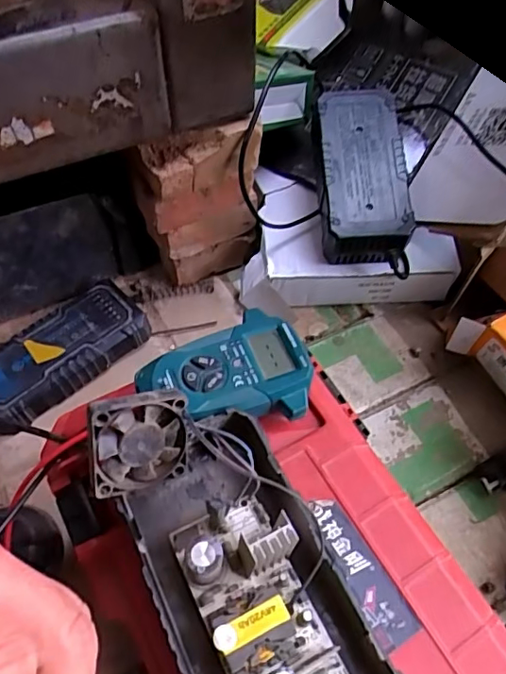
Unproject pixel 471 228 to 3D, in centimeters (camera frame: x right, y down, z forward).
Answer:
(21.6, -10.7, 53.4)

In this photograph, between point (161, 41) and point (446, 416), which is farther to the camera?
point (446, 416)

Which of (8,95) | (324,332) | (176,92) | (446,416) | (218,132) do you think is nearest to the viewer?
(8,95)

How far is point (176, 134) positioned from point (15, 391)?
28.1 cm

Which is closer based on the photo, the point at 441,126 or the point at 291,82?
the point at 291,82

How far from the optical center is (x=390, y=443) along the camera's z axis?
1.717ft

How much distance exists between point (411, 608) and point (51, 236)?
1.479ft

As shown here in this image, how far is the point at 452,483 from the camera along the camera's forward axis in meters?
0.511

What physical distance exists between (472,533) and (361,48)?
559 millimetres

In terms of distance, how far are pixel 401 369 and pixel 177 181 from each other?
0.976 feet

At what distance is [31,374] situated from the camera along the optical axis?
52.4 cm

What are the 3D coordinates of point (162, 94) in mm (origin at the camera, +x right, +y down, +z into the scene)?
(-73, -197, 439)

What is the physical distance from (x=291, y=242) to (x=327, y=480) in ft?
1.082

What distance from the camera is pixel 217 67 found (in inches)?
17.19

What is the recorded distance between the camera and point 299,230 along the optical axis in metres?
0.594

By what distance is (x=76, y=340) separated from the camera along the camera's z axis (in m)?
0.541

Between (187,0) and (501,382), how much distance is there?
1.427 feet

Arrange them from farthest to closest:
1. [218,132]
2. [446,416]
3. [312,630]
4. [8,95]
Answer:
[446,416]
[218,132]
[8,95]
[312,630]

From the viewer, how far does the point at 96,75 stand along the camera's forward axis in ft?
1.297

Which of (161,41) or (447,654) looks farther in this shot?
(161,41)

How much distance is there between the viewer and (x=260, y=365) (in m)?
0.341

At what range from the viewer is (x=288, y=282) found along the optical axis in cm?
57.1

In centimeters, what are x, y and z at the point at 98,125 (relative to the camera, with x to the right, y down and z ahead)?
(-12.1, -16.7, 42.5)
